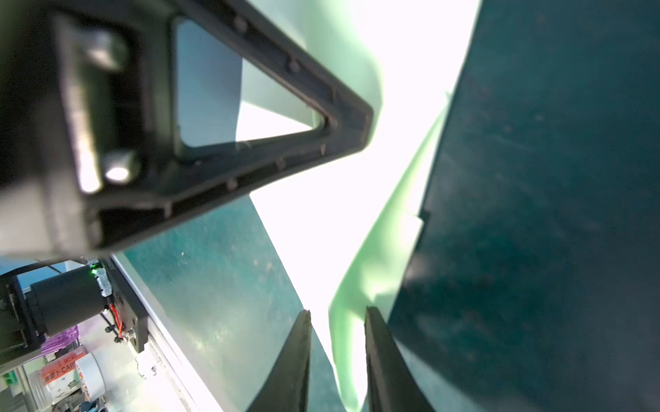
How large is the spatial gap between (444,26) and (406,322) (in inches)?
3.84

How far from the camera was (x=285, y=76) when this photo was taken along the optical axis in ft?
0.20

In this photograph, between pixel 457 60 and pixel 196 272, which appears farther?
pixel 196 272

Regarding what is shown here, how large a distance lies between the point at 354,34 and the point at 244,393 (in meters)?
0.23

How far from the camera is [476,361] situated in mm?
80

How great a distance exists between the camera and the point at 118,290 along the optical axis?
0.29 metres

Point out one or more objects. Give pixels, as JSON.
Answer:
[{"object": "orange label", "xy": [58, 371]}, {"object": "white roll", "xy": [91, 371]}]

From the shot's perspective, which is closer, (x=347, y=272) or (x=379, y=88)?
(x=379, y=88)

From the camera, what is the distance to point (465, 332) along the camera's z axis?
3.18 inches

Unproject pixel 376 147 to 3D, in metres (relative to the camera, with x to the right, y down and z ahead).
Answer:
(0.016, -0.015, 0.086)

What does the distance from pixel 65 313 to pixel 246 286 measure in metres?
0.28

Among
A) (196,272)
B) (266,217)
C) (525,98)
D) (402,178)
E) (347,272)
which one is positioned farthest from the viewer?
(196,272)

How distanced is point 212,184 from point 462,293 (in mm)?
85

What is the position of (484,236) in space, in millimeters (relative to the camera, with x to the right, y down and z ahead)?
(47, 13, 72)

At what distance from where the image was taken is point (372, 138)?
8.6cm

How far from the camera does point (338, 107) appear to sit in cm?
7.2

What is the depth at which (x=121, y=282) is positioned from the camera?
28.9 cm

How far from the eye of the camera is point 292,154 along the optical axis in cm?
7.2
